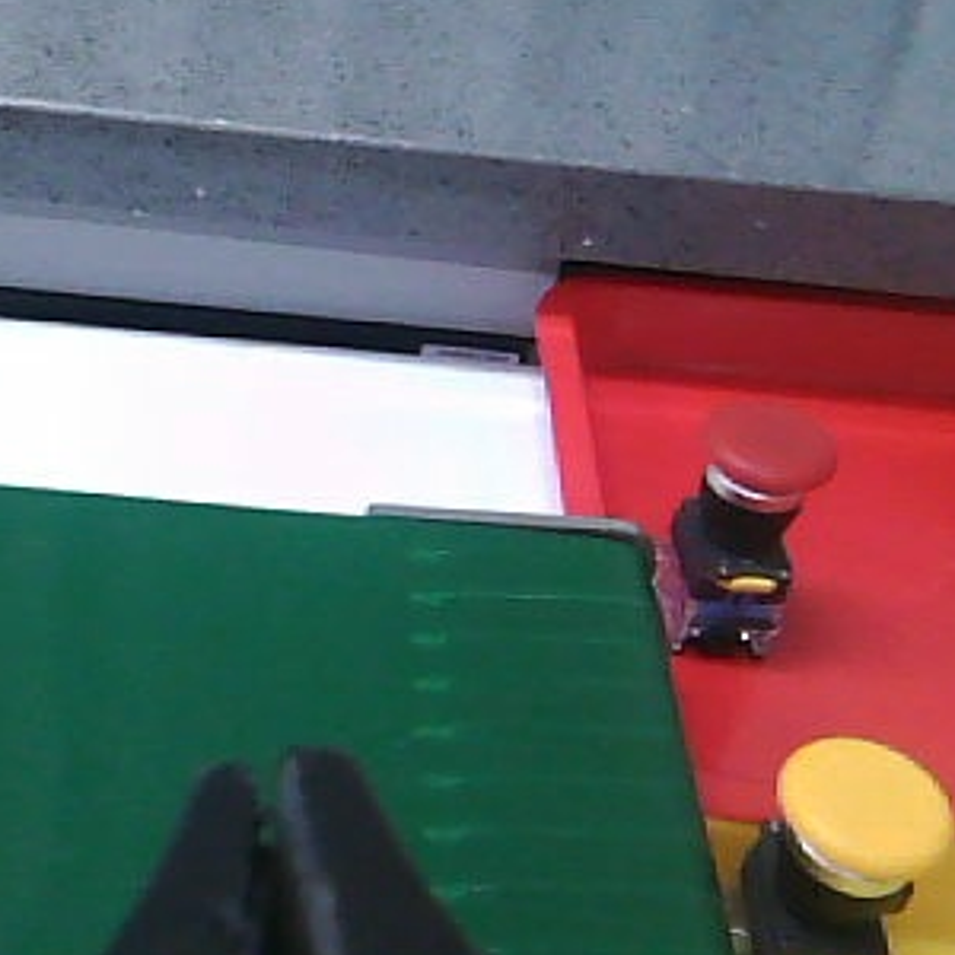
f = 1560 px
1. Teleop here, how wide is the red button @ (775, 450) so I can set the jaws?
1.4 inches
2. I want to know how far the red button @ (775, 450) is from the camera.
17.6 inches
